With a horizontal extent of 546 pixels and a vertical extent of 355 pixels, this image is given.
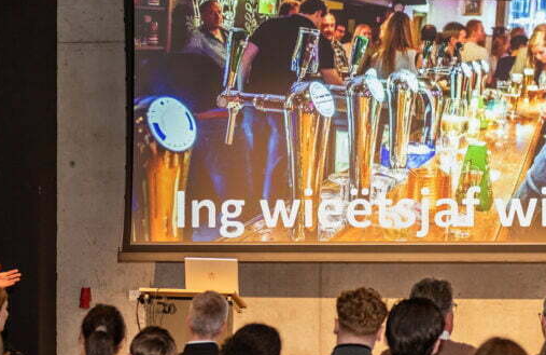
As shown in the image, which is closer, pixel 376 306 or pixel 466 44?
pixel 376 306

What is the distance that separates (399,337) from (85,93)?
519 cm

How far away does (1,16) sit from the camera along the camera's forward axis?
337 inches

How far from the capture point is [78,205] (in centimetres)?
869

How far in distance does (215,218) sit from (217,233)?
10 centimetres

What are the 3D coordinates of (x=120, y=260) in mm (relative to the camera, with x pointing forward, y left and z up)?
(8070, 1010, -548)

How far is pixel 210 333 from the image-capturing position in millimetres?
4896

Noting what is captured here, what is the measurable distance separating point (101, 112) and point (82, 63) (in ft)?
1.25

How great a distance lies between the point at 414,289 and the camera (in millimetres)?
5550

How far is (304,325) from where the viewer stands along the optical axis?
8.46m

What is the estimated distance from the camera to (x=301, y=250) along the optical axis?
7.99 meters

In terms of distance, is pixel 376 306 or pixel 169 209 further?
pixel 169 209

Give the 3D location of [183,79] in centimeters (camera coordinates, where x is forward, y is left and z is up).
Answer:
(812, 59, 65)

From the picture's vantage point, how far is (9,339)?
842 cm

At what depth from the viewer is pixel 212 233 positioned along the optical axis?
318 inches

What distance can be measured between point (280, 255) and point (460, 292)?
130cm

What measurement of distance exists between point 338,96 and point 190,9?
1150 mm

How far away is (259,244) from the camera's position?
26.4ft

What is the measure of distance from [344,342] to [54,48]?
4.78m

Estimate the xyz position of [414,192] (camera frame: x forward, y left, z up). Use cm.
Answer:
(793, -91, -10)
